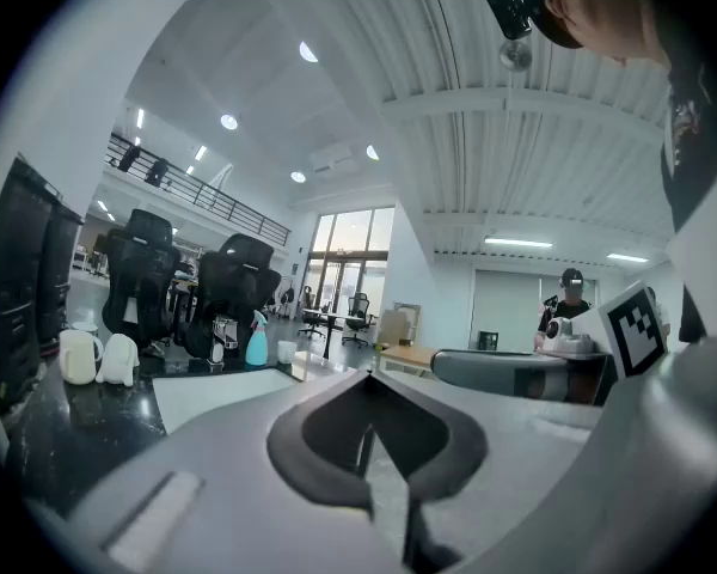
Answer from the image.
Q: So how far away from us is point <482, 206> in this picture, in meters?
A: 2.203 meters
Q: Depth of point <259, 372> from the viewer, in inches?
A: 23.6 inches
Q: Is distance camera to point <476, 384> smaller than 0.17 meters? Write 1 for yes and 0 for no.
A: 1
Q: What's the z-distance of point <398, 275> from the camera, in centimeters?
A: 477.8 centimeters
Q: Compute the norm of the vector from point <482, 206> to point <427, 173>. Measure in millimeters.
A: 1049 millimeters
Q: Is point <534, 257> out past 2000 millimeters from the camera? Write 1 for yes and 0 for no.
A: 1
